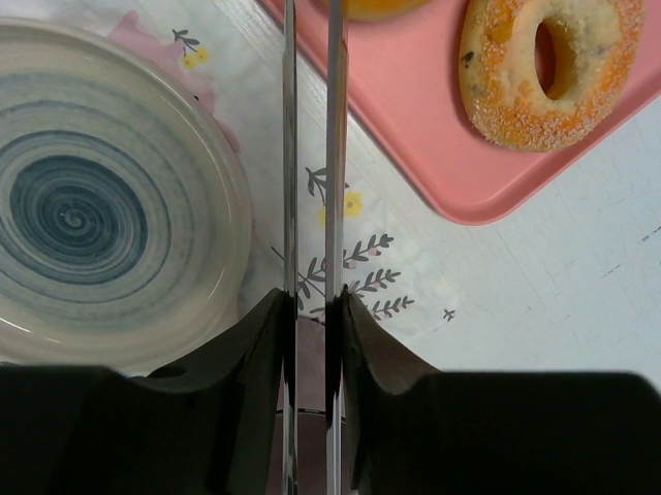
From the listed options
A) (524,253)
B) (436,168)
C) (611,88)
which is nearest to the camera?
(611,88)

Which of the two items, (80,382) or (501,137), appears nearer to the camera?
(80,382)

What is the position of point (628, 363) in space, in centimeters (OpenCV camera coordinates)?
(24.0, 8.9, 32.3)

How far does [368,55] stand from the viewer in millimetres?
202

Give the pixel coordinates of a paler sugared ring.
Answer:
[547,67]

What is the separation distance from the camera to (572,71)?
0.19m

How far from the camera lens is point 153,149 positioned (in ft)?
0.67

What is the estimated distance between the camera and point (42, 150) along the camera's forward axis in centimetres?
19.8

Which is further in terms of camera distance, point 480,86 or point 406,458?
point 480,86

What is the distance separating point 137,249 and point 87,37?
4.14 inches

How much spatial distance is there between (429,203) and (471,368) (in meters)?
0.14

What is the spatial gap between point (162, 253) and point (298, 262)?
7.8 cm

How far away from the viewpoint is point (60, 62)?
18.2cm

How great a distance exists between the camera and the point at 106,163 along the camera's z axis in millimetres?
204

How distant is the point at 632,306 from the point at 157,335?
335 millimetres

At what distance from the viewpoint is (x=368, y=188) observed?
234 mm

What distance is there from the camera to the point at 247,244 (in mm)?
230

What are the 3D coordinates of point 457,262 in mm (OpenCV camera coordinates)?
(82, 6, 263)
